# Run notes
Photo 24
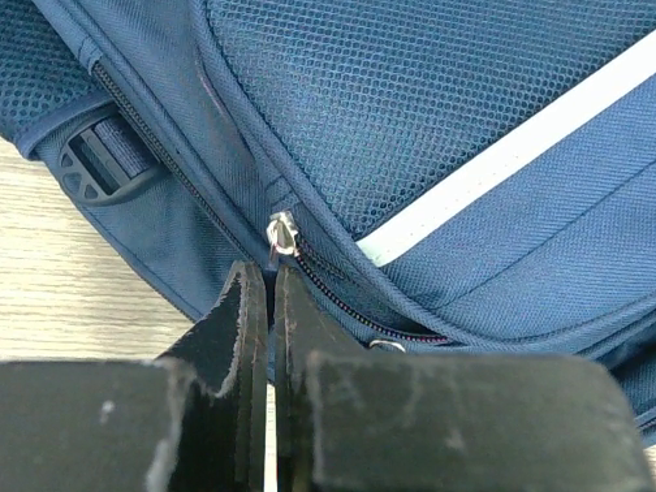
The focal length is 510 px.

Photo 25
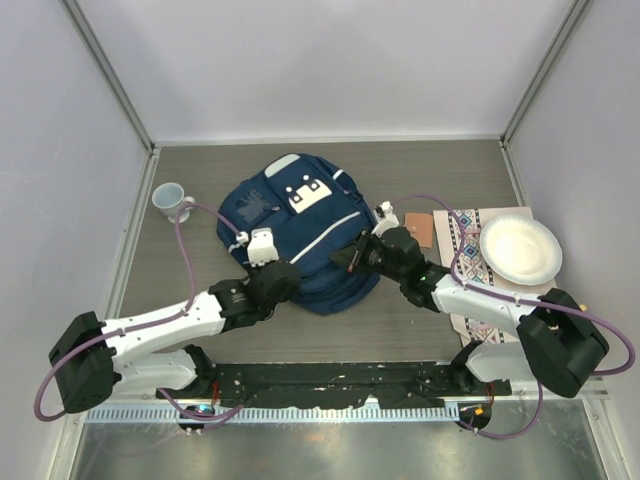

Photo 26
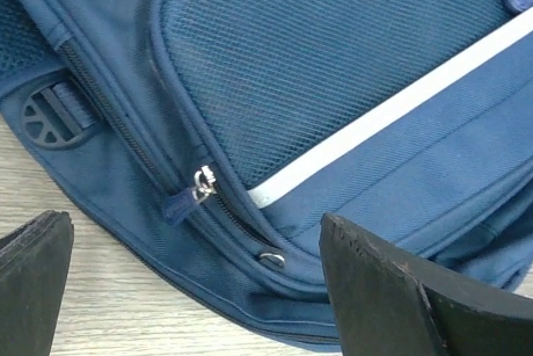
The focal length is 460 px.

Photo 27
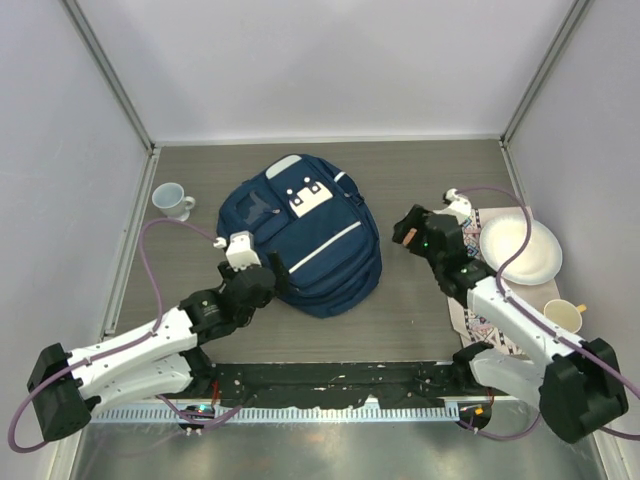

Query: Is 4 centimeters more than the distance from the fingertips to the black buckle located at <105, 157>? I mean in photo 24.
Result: No.
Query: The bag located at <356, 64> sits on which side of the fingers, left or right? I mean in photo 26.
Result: Right.
